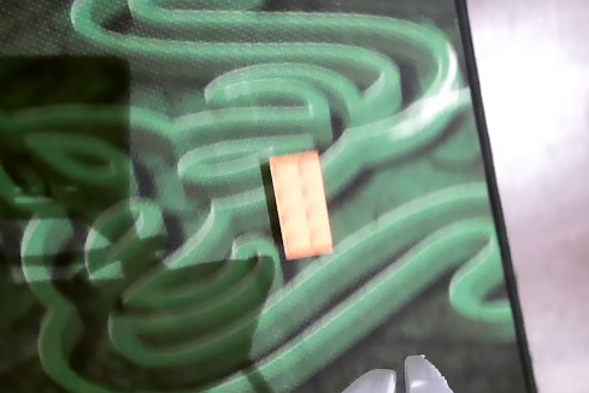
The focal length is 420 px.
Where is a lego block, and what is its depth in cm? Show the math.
Position in the image: (302, 205)
Edges: (293, 155), (309, 256)
Size in the image = √((309 − 293)² + (256 − 155)²) = 102 px
True size ≈ 3.6 cm
Depth = focal length × true size / size in the image = 420 × 3.6 / 102 = 14.8 cm
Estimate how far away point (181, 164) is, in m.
0.146
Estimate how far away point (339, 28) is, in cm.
14.4
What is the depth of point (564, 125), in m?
0.163
